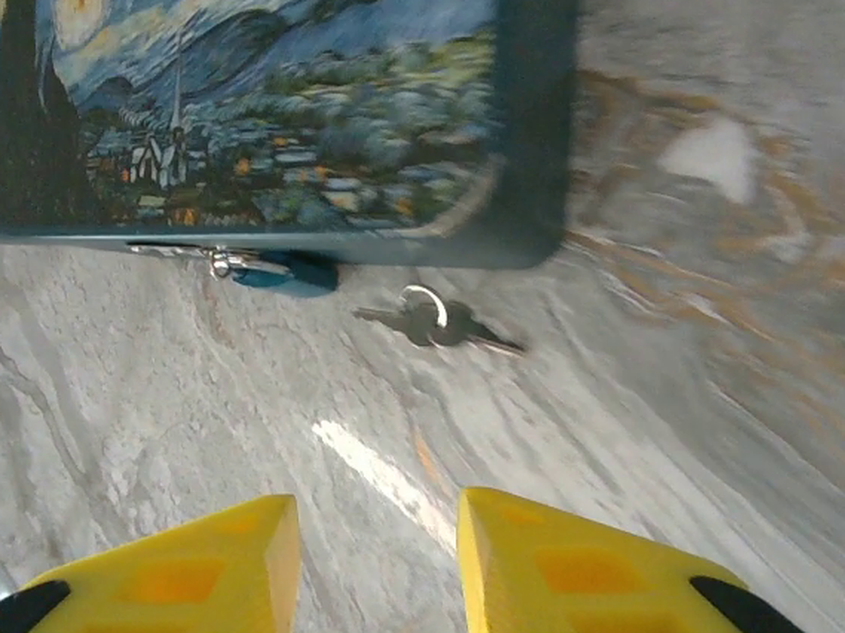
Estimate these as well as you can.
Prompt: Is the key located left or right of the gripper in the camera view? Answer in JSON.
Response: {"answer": "right"}

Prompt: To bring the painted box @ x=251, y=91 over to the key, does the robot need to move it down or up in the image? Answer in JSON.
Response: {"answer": "down"}

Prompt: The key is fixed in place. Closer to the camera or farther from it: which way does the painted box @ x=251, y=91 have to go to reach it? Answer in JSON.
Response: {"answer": "farther"}

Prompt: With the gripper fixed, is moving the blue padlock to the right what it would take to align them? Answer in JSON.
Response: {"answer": true}

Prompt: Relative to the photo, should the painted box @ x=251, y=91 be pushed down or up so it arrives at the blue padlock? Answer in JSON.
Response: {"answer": "down"}

